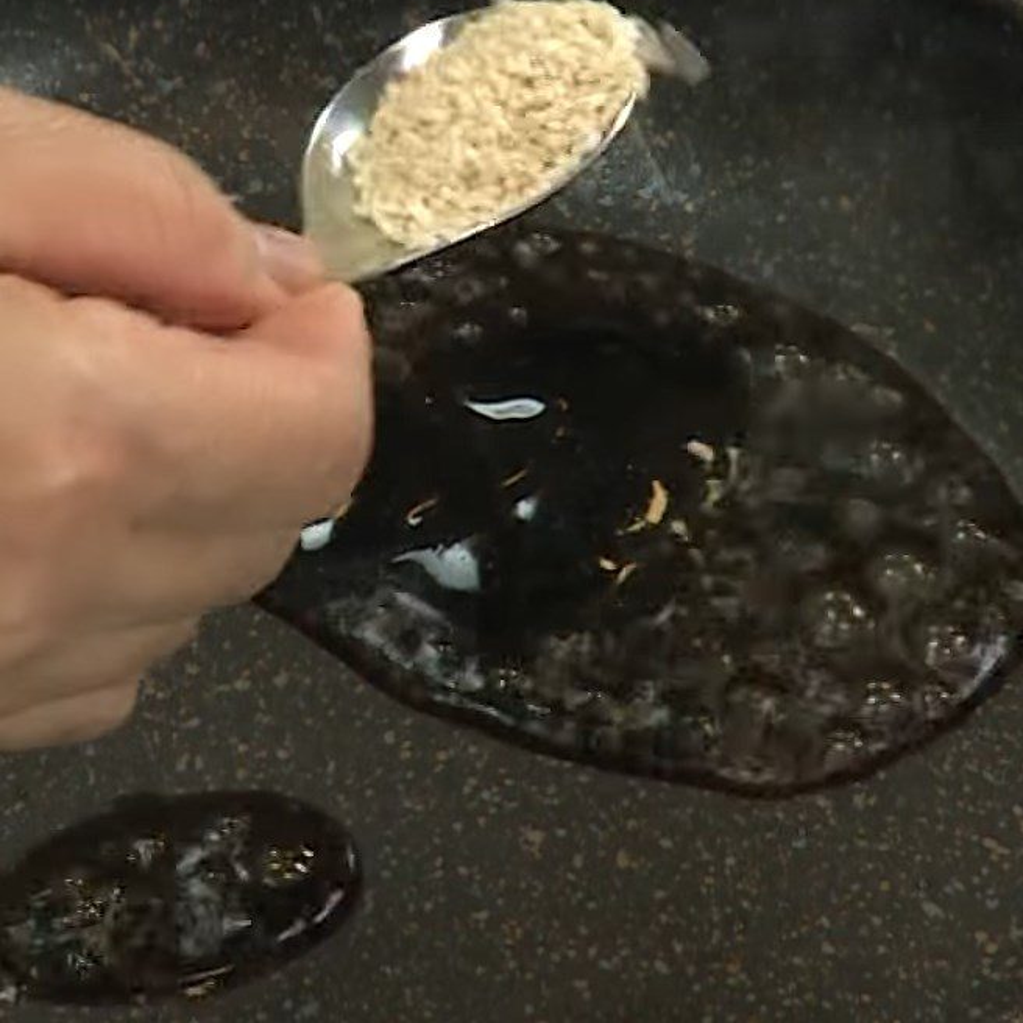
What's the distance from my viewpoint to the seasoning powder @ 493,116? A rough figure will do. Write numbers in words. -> Forty-five centimetres.
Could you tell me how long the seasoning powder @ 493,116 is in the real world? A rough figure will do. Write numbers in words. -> Five centimetres.
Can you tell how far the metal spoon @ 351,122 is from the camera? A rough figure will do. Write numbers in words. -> Forty-six centimetres.
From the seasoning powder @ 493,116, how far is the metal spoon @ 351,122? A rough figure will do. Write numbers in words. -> Three centimetres.
